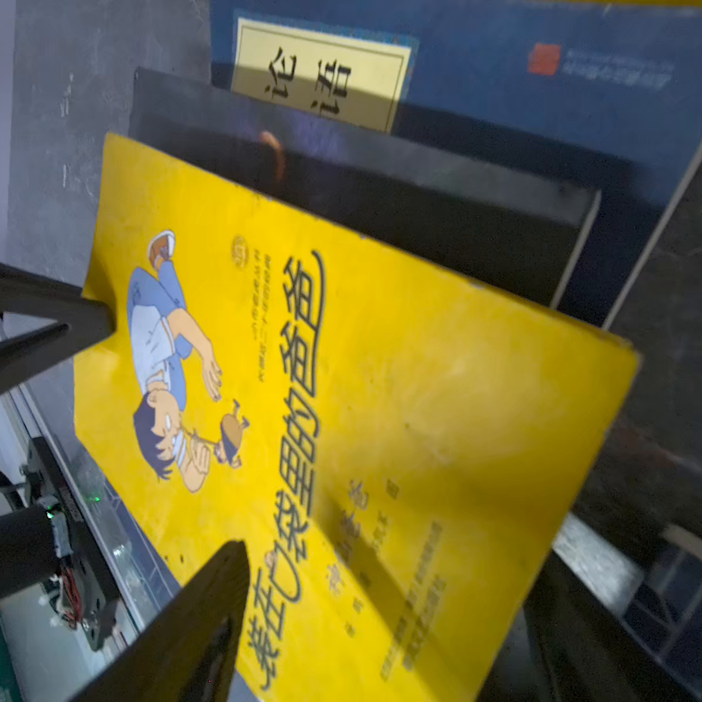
What planar move lines the claw up with the black book seen at [422, 200], no forward motion?
That's 0.010 m to the right and 0.073 m up.
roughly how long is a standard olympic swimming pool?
an olympic swimming pool is 50 metres long.
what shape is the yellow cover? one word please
rectangular
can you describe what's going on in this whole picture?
a yellow chinese children's book with a cartoon boy on its cover fills much of the view, with dark gripper parts around the edges. behind it are a black item and a blue cover with a cream label, all over a dark grey surface. some wires and a small green light show at the left side.
if the hand moves 0.02 m straight ahead, does it still fall short of the black book seen at [422, 200]
yes
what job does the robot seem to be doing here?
it seems to be handling books, with the yellow one up close to the gripper.
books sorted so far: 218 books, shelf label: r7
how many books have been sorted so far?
218 books have been sorted so far.
